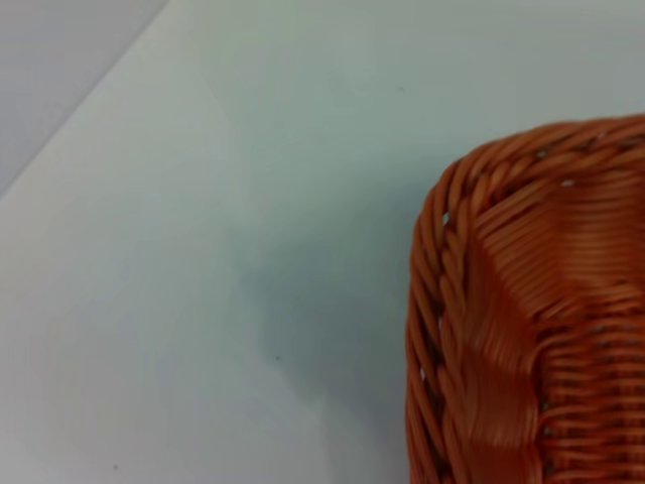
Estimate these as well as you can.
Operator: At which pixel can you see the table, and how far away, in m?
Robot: (203, 251), 0.293m
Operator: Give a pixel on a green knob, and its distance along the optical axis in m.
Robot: Not in the image
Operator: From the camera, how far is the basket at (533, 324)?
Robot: Around 0.242m
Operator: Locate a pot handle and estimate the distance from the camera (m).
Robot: Not visible
